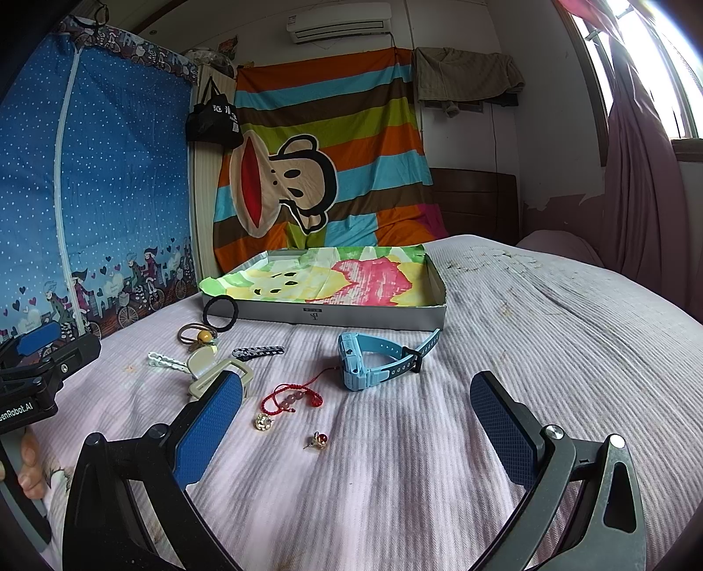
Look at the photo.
Q1. Checking: how far is the paper-lined box located at (374, 317) from my camera right now?
A1. 0.32 m

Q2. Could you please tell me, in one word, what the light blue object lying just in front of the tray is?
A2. Watch

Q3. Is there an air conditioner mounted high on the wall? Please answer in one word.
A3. Yes

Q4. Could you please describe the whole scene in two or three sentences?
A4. The photo shows a bedroom, with a pale ribbed cover spread over a bed and black gripper jaws with blue pads in the foreground. On the bed are a shallow tray with a colourful lining, a light blue watch, hair accessories and small pieces of jewellery. Behind them are a striped cloth with a cartoon monkey face, a blue patterned cover on the left and a window with a pink curtain on the right.

